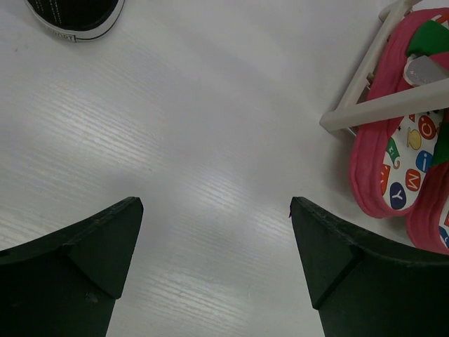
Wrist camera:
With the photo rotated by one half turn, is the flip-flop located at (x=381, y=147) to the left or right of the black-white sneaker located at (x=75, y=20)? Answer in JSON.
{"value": "left"}
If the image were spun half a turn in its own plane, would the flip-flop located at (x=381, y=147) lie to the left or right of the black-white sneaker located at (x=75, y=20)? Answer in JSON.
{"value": "left"}
